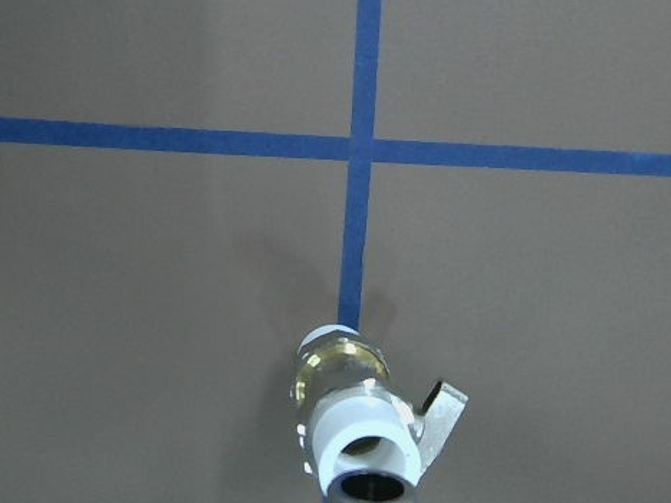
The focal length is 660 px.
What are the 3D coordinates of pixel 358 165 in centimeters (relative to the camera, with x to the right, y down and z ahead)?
(1.0, -3.7, 28.6)

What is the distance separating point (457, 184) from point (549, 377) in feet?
0.336

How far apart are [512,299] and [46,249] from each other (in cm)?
20.6

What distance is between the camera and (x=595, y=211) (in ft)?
0.988

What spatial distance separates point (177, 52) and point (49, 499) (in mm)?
209

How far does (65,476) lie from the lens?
299 mm

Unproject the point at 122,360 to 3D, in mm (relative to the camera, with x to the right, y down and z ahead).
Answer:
(-94, 48, 291)

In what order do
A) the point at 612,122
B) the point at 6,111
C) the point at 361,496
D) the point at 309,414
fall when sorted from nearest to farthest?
the point at 361,496
the point at 309,414
the point at 6,111
the point at 612,122

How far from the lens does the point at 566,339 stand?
0.312 m

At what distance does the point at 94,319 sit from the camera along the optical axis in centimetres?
28.6

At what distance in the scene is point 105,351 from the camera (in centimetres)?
29.0

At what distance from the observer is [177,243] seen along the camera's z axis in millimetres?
284

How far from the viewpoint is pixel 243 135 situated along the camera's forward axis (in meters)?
0.278

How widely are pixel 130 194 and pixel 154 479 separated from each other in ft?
0.432

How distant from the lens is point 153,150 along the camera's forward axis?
274 mm

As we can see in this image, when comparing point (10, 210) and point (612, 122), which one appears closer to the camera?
point (10, 210)

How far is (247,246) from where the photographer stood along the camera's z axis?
288 mm

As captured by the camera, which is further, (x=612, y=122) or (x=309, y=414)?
(x=612, y=122)

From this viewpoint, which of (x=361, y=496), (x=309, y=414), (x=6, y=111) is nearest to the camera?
(x=361, y=496)

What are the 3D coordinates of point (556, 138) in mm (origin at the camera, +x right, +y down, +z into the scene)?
(96, -49, 292)

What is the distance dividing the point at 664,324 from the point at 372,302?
13.8 centimetres

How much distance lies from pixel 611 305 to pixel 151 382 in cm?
21.3

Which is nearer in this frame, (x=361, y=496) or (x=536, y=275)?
(x=361, y=496)
